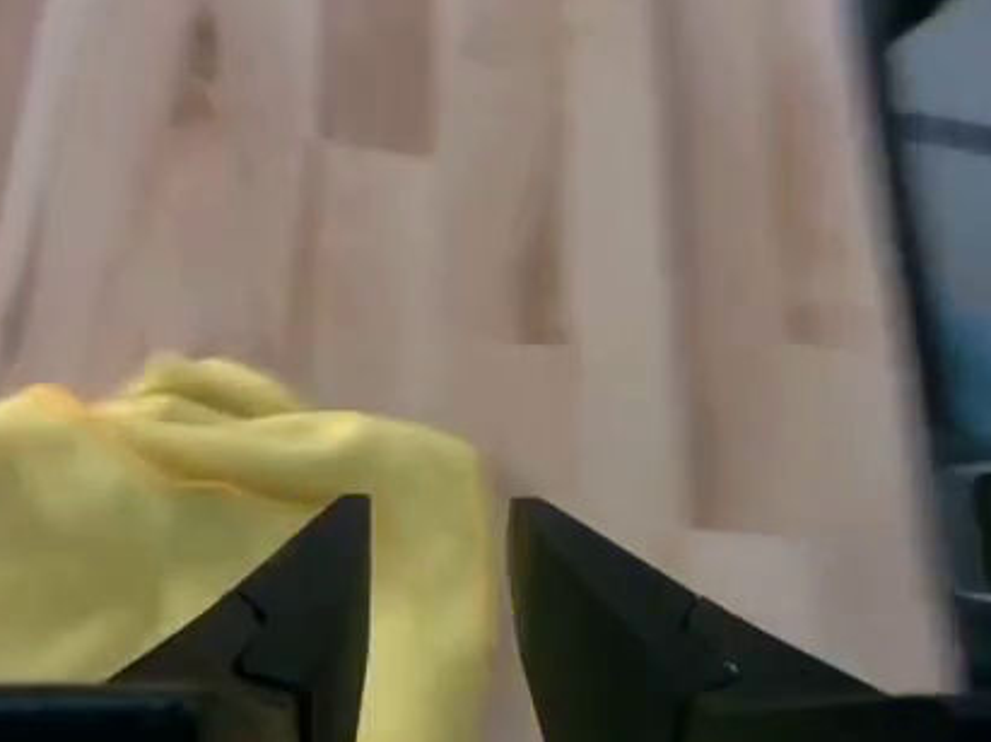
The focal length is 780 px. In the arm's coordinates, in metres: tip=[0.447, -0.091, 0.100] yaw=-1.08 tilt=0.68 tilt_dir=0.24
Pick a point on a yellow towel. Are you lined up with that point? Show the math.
Yellow towel: at (88, 526)
Spot straight below the gripper: (340, 591)
Gap right in the picture: about -0.065 m
Gap up in the picture: about 0.013 m
Picture right, in the arm's axes = (cos(yaw), sin(yaw)) = (cos(-1.08), sin(-1.08)) = (0.471, -0.882)
Picture up, in the arm's axes = (-sin(yaw), cos(yaw)) = (0.882, 0.471)
Move = gap right * picture right + gap up * picture up = -0.065 * (0.471, -0.882) + 0.013 * (0.882, 0.471) = (-0.019, 0.063) m
New position = tip + move = (0.447, -0.091) + (-0.019, 0.063) = (0.428, -0.028) m
Length of the move = sqrt((-0.019)^2 + 0.063^2) = 0.066 m
Lined up (within 0.02 m)? 0.066 >= 0.02, so no
